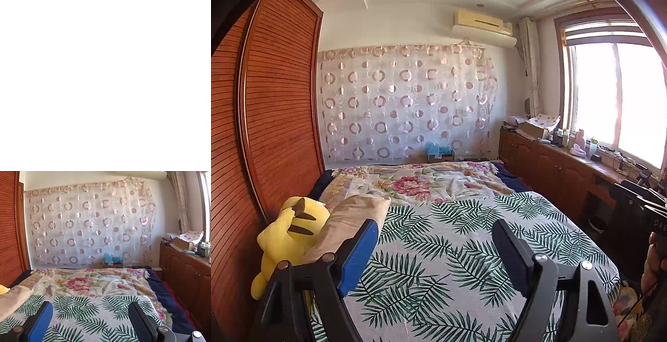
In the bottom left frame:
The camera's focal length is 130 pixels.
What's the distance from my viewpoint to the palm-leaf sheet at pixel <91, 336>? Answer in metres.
Looks like 0.320 metres.

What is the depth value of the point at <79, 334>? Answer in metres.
I'd say 0.324 metres.

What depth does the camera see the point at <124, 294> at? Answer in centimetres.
I'd say 103.0 centimetres.

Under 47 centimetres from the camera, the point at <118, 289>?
no

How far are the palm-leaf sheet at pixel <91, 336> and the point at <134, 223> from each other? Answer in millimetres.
It comes to 2002 millimetres.

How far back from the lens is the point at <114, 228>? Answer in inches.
Close to 83.5 inches.

